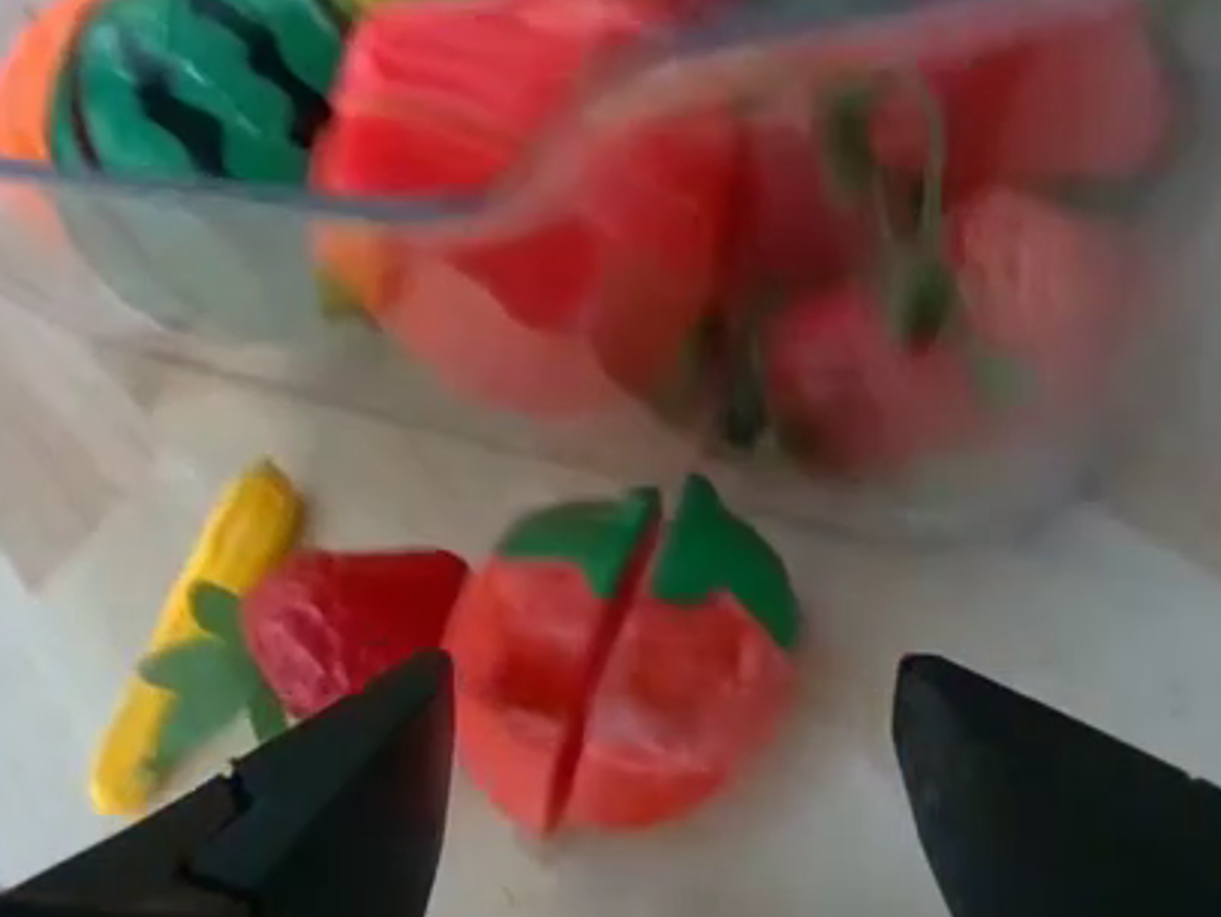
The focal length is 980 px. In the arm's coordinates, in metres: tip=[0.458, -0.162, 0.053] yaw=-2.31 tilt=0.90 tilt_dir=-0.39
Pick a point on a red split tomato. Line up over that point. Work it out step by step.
Red split tomato: at (627, 665)
Going straight down, the gripper lands at: (678, 693)
Gap right in the picture ≈ -0.005 m
Gap up in the picture ≈ 0.002 m
Picture right, in the arm's axes = (cos(yaw), sin(yaw)) = (cos(-2.31), sin(-2.31)) = (-0.674, -0.739)
Picture up, in the arm's axes = (-sin(yaw), cos(yaw)) = (0.739, -0.674)
Move = gap right × picture right + gap up × picture up = -0.005 × (-0.674, -0.739) + 0.002 × (0.739, -0.674) = (0.005, 0.002) m
Target = tip + move = (0.458, -0.162) + (0.005, 0.002) = (0.463, -0.160) m
Length of the move = √(0.005² + 0.002²) = 0.005 m
Lined up already (within 0.02 m)? 0.005 < 0.02, so yes
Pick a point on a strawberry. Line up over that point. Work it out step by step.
Strawberry: at (341, 623)
Going straight down, the gripper lands at: (678, 693)
Gap right in the picture ≈ -0.052 m
Gap up in the picture ≈ 0.019 m
Picture right, in the arm's axes = (cos(yaw), sin(yaw)) = (cos(-2.31), sin(-2.31)) = (-0.674, -0.739)
Picture up, in the arm's axes = (-sin(yaw), cos(yaw)) = (0.739, -0.674)
Move = gap right × picture right + gap up × picture up = -0.052 × (-0.674, -0.739) + 0.019 × (0.739, -0.674) = (0.049, 0.026) m
Target = tip + move = (0.458, -0.162) + (0.049, 0.026) = (0.507, -0.136) m
Length of the move = √(0.049² + 0.026²) = 0.055 m
Lined up already (within 0.02 m)? 0.055 ≥ 0.02, so no
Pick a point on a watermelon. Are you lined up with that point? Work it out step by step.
Watermelon: at (206, 61)
Going straight down, the gripper lands at: (678, 693)
Gap right in the picture ≈ -0.055 m
Gap up in the picture ≈ 0.092 m
Picture right, in the arm's axes = (cos(yaw), sin(yaw)) = (cos(-2.31), sin(-2.31)) = (-0.674, -0.739)
Picture up, in the arm's axes = (-sin(yaw), cos(yaw)) = (0.739, -0.674)
Move = gap right × picture right + gap up × picture up = -0.055 × (-0.674, -0.739) + 0.092 × (0.739, -0.674) = (0.105, -0.021) m
Target = tip + move = (0.458, -0.162) + (0.105, -0.021) = (0.563, -0.183) m
Length of the move = √(0.105² + (-0.021)²) = 0.107 m
Lined up (within 0.02 m)? 0.107 ≥ 0.02, so no
